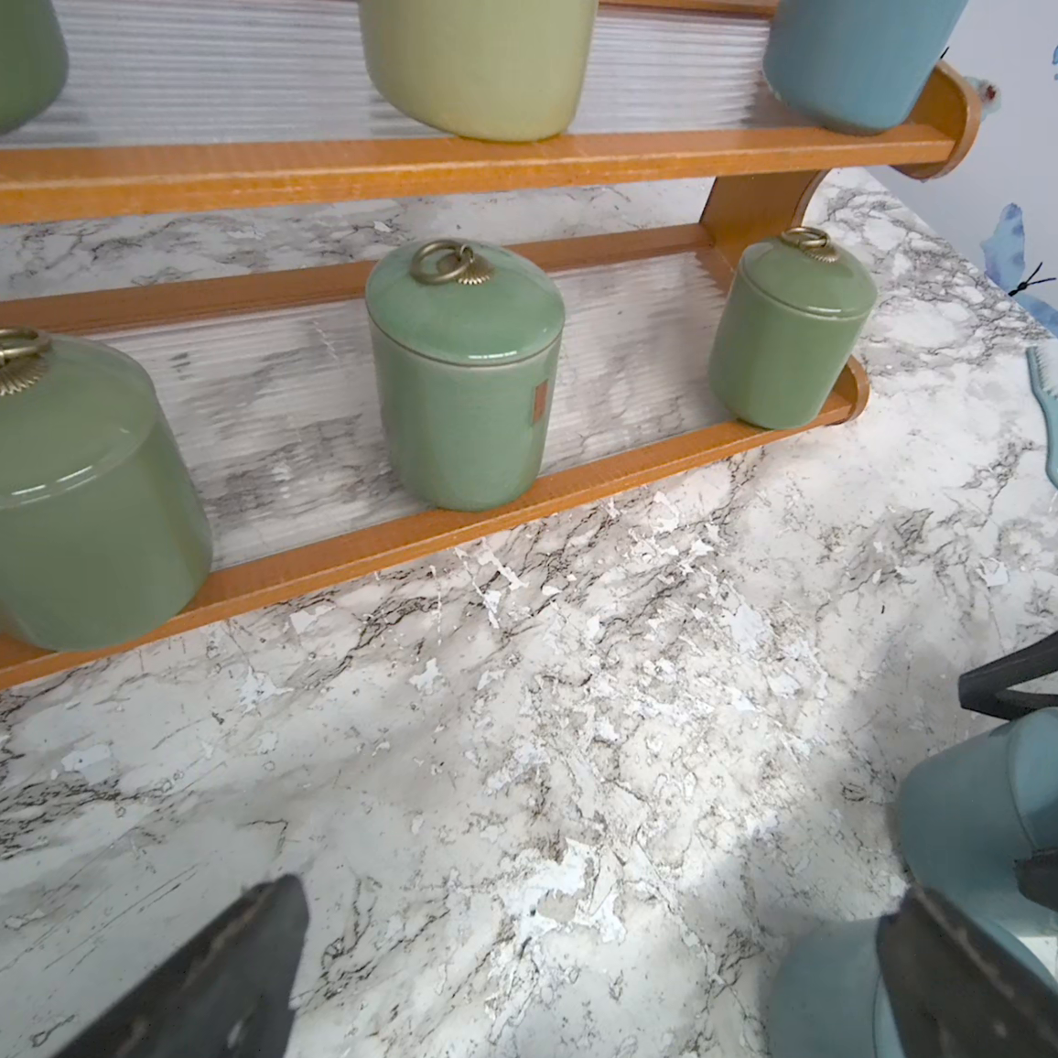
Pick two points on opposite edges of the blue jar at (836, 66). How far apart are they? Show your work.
Physical size ≈ 7.1 cm
Edge pixels: (763, 66), (933, 66)
Size in pixels = 933 − 763 = 170 px
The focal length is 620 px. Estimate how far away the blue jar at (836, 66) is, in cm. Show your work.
Distance from the camera = focal length × physical size ÷ size in pixels = 620 × 7.1 ÷ 170 = 25.9 cm
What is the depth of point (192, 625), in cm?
24.3
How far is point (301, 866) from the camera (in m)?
0.230
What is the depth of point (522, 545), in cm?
32.1
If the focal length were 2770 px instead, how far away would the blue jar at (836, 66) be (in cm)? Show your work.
Distance from the camera = focal length × physical size ÷ size in pixels = 2770 × 7.1 ÷ 170 = 115.7 cm
